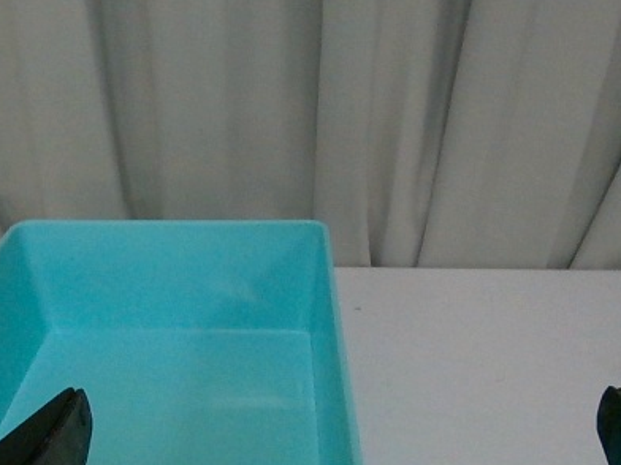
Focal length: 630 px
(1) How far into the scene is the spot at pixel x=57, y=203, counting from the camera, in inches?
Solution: 21.9 in
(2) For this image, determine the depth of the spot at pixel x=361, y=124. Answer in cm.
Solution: 53.4 cm
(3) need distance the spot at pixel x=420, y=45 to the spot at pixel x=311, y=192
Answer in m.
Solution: 0.159 m
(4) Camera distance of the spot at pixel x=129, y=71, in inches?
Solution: 20.5 in
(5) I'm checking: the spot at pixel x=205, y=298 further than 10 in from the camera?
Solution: Yep
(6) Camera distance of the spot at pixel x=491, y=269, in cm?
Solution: 63.4 cm
